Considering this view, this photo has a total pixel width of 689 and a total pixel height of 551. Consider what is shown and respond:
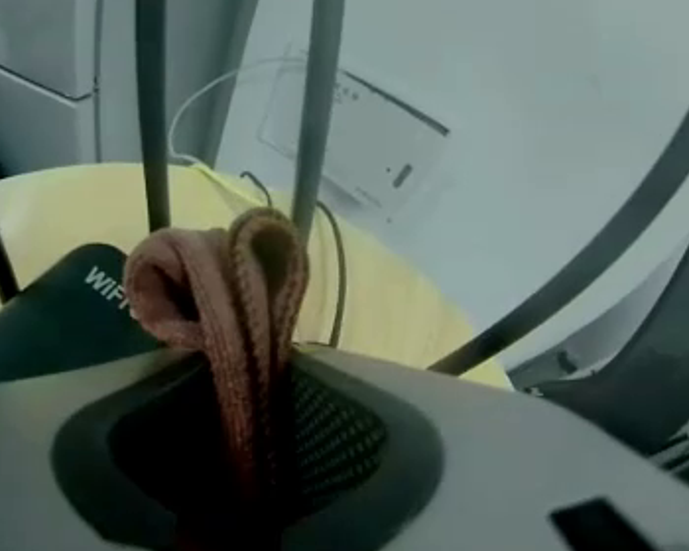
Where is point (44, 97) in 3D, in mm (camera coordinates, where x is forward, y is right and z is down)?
(231, -431, -240)

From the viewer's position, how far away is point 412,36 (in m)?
0.360

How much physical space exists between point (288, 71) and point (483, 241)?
1.551ft

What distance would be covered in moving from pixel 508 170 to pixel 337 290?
0.380m

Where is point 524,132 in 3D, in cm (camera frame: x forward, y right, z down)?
(41.5, 29.1, -19.7)

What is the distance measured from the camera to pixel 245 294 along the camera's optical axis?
8.5 cm

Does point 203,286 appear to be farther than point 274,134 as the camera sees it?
No

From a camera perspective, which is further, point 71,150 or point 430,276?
point 430,276

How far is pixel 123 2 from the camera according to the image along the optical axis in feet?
0.676

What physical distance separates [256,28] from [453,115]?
0.377m

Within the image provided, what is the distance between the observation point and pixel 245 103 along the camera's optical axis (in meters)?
0.500

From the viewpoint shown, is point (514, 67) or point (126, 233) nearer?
point (126, 233)

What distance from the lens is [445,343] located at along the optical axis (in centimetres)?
30.4

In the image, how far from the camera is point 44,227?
150 mm

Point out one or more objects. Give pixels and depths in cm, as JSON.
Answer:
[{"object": "cloth", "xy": [223, 284], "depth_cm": 8.5}]

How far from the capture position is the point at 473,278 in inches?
24.37

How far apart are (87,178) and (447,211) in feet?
1.792

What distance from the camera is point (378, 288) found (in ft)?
0.988
